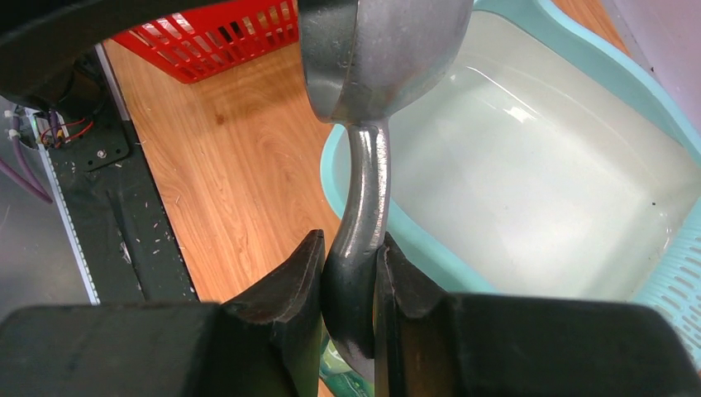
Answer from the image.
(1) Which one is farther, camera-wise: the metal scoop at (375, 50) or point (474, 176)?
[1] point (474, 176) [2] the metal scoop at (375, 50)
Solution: 1
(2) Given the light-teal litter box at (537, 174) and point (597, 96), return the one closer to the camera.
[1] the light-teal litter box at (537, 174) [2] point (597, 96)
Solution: 2
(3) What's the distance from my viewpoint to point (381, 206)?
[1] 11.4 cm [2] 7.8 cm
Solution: 1
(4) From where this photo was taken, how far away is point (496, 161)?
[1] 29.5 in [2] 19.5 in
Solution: 2
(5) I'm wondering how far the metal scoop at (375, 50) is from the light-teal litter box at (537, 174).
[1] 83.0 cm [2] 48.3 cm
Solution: 2
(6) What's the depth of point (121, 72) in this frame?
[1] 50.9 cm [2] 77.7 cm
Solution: 1
